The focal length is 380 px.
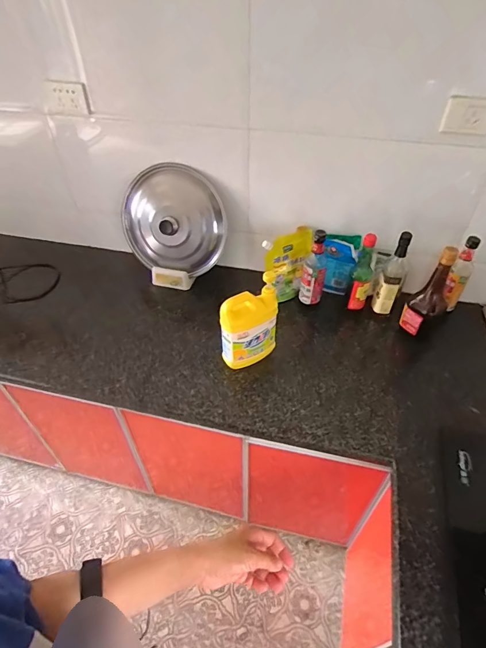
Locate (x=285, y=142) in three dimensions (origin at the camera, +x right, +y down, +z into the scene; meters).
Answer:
(0.114, -0.493, 1.030)

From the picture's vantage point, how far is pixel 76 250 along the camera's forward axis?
138.3cm

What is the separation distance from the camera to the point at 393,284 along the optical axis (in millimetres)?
1018

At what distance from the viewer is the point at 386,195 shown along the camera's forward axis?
3.530ft

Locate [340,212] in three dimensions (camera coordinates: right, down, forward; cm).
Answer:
(29.5, -33.5, 114.3)

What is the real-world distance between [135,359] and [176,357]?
10.5cm

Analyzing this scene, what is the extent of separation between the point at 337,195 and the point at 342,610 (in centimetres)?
128.8

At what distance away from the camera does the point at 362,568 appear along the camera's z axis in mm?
1287

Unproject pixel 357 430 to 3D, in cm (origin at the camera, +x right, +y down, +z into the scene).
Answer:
(25.5, 23.8, 84.9)

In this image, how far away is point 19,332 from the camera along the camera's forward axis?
111.4 centimetres

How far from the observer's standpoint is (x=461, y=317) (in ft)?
3.536

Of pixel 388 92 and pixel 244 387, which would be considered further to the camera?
pixel 388 92

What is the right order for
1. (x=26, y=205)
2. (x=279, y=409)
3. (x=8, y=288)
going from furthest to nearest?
(x=26, y=205) > (x=8, y=288) > (x=279, y=409)

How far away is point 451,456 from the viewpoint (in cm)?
80.2

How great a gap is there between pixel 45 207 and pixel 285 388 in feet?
3.705

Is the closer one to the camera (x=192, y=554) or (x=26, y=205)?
(x=192, y=554)

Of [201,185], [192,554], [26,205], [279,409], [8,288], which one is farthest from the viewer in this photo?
[26,205]

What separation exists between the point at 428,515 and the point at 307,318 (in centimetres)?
57.7

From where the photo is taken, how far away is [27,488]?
4.696ft

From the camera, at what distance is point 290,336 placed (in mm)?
1059

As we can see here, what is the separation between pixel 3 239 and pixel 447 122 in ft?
4.802

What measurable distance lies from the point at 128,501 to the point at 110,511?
0.071 meters

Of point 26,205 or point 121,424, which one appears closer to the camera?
point 26,205
